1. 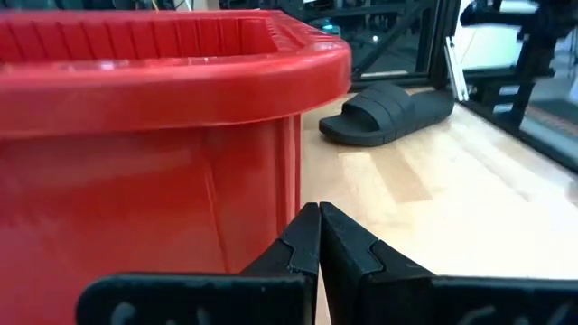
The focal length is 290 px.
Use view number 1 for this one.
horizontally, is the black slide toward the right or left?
Right.
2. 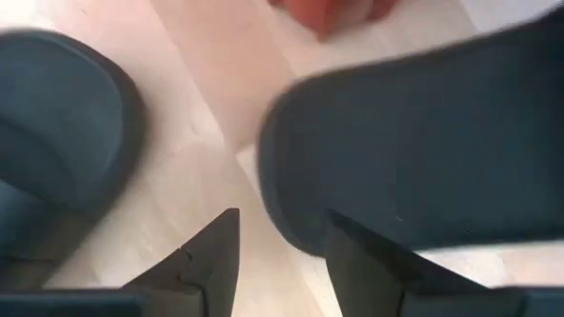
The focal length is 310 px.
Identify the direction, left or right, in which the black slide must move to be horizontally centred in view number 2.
Right.
